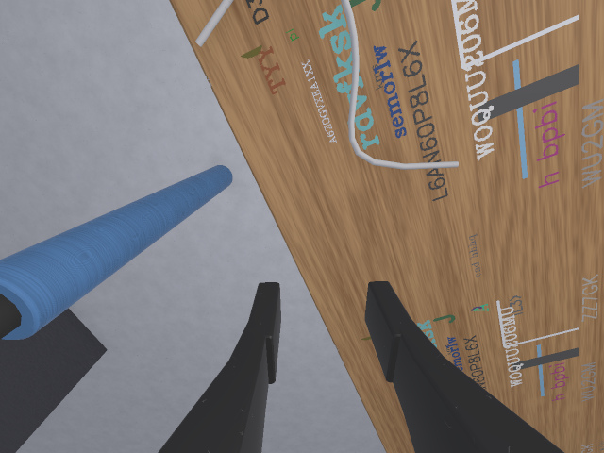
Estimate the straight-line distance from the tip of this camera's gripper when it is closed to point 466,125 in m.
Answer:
0.201

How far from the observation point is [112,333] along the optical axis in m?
1.303

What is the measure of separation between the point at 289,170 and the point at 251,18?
114mm

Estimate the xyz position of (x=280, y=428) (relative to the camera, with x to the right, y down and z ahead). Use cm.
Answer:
(-13.4, 128.2, 157.4)

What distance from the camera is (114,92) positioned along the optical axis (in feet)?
2.871

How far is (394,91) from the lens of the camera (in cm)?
20.0

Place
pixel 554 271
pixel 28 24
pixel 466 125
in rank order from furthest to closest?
pixel 28 24
pixel 554 271
pixel 466 125

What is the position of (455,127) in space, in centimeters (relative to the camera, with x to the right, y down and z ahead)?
(12.9, -8.3, 20.9)

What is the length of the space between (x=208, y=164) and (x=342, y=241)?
855mm

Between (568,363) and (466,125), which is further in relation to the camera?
(568,363)

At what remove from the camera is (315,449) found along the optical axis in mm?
1649

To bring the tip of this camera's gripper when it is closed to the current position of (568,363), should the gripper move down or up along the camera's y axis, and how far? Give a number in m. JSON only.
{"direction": "down", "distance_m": 0.137}

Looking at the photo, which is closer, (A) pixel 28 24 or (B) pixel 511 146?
(B) pixel 511 146

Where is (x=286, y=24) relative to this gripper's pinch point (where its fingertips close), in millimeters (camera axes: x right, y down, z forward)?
(-21, -184, 77)

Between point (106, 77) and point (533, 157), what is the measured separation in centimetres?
117.8

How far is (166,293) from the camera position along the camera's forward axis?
1198 mm

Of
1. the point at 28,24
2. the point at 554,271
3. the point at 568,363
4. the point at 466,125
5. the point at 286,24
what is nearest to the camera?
the point at 286,24

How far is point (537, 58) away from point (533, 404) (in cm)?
41.8

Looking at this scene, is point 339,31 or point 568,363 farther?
point 568,363

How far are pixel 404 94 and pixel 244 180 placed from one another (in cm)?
84.2

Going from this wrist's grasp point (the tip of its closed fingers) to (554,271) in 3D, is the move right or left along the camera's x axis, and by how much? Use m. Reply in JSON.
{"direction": "right", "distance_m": 0.253}

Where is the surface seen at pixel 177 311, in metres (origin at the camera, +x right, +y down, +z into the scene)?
(-0.618, 0.426, 1.238)

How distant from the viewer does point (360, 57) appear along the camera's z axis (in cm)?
19.2

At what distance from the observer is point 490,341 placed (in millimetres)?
296

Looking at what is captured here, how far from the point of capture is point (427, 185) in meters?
0.228

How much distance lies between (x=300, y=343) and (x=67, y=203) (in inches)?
48.30

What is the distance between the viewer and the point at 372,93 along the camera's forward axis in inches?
7.92
